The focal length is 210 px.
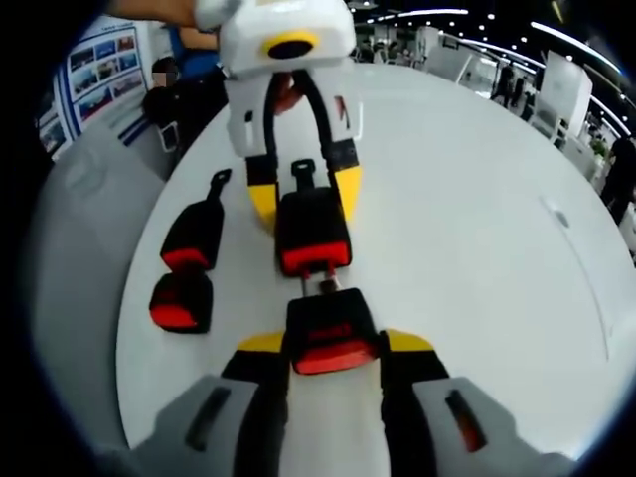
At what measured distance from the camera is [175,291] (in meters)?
0.119

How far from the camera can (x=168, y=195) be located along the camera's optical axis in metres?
0.245

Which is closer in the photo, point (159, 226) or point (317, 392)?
point (317, 392)

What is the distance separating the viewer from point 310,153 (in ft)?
0.853

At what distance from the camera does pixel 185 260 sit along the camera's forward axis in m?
0.144

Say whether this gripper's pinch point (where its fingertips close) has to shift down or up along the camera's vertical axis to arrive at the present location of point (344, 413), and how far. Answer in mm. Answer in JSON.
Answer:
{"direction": "down", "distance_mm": 43}

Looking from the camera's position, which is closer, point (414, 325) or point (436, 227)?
point (414, 325)

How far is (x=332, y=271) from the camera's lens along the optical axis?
143 millimetres

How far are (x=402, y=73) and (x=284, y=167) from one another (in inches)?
42.24

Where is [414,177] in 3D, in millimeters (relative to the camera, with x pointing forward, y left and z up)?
(219, -100, 73)

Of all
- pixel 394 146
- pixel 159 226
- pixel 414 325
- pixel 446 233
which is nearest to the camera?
pixel 414 325

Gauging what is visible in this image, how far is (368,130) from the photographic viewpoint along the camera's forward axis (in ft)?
0.974

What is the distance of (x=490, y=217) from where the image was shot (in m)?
0.178

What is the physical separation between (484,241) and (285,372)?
0.195m

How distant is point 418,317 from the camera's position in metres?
0.128

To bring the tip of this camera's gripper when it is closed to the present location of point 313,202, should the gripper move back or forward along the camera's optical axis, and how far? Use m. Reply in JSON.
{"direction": "forward", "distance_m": 0.036}

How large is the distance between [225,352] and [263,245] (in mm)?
94

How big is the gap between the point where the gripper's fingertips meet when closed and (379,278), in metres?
0.053

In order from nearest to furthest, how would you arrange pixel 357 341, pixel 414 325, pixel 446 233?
pixel 357 341 < pixel 414 325 < pixel 446 233

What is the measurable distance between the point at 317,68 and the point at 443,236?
169 mm

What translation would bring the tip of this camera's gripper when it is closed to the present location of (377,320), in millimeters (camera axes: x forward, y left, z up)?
(5, -29, 8)

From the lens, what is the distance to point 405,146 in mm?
263

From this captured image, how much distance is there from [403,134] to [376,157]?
0.097 m

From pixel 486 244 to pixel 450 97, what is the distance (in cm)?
64.8

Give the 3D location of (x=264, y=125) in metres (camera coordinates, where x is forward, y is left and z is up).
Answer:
(0.128, 0.045, 0.082)

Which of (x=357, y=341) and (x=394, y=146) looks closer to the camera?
(x=357, y=341)

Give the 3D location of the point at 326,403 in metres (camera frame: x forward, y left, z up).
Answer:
(0.099, 0.001, -0.100)
